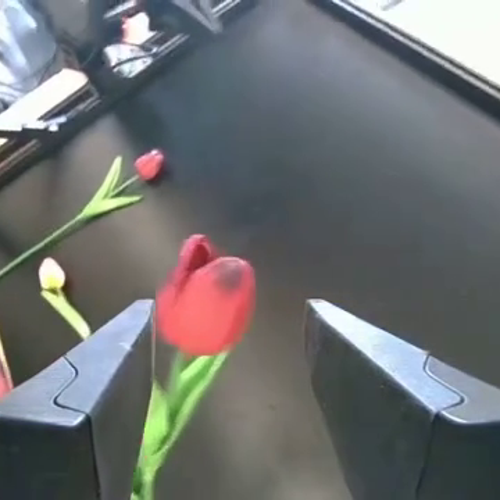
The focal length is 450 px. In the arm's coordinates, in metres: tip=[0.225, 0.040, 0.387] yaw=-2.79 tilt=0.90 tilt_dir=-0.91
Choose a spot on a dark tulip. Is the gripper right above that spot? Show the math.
Dark tulip: pixel (204, 300)
Where the gripper would land: (355, 442)
Error right in the image ≈ -0.029 m
Error up in the image ≈ 0.029 m
Image right, in the arm's axes = (cos(yaw), sin(yaw)) = (cos(-2.79), sin(-2.79)) = (-0.939, -0.344)
Image up, in the arm's axes = (-sin(yaw), cos(yaw)) = (0.344, -0.939)
Move = error right * image right + error up * image up = -0.029 * (-0.939, -0.344) + 0.029 * (0.344, -0.939) = (0.037, -0.017) m
Goal = tip + move = (0.225, 0.040) + (0.037, -0.017) = (0.262, 0.023) m
Distance to move = sqrt(0.037^2 + (-0.017)^2) = 0.041 m
Lined up (within 0.02 m)? 0.041 >= 0.02, so no
